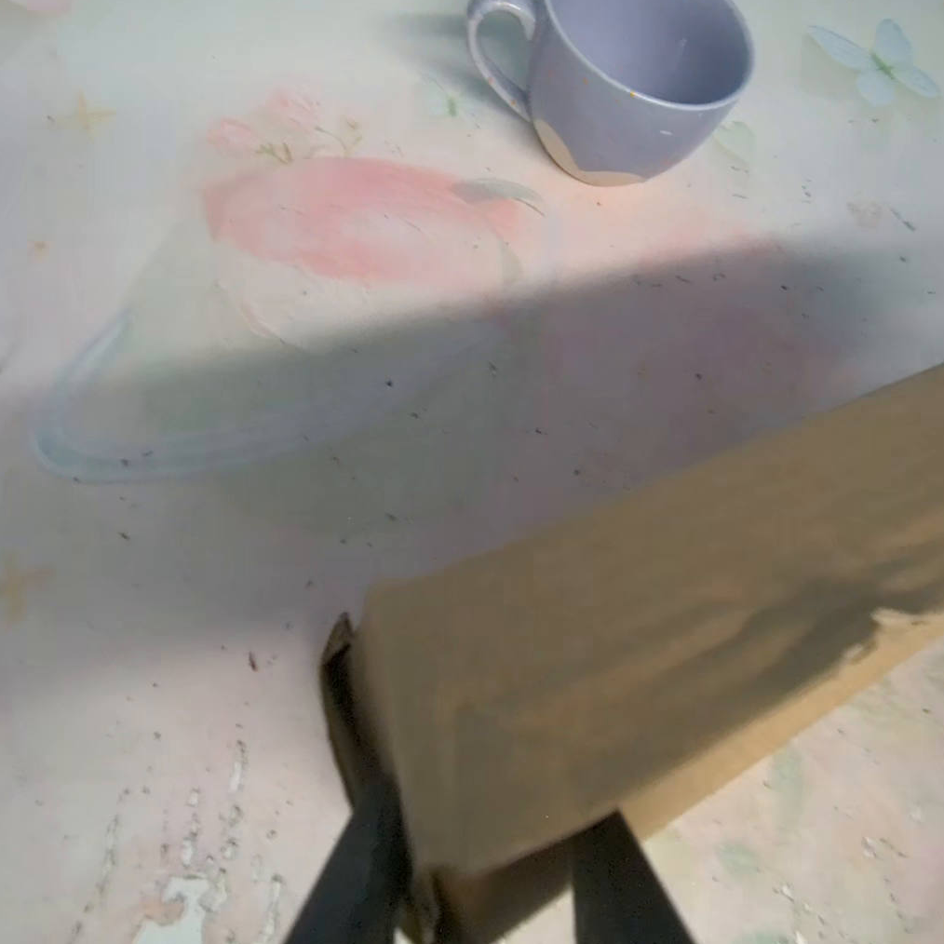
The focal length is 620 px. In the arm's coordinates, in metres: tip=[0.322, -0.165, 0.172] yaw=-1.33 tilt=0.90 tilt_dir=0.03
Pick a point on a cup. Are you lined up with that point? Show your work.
Cup: pixel (637, 27)
Where the gripper would land if lowered vertically: (483, 784)
Gap right in the picture ≈ 0.122 m
Gap up in the picture ≈ 0.352 m
Picture right, in the arm's axes = (cos(yaw), sin(yaw)) = (cos(-1.33), sin(-1.33)) = (0.238, -0.971)
Picture up, in the arm's axes = (-sin(yaw), cos(yaw)) = (0.971, 0.238)
Move = gap right × picture right + gap up × picture up = 0.122 × (0.238, -0.971) + 0.352 × (0.971, 0.238) = (0.371, -0.035) m
New position = tip + move = (0.322, -0.165) + (0.371, -0.035) = (0.693, -0.200) m
Length of the move = √(0.371² + (-0.035)²) = 0.373 m
Lined up (within 0.02 m)? 0.373 ≥ 0.02, so no
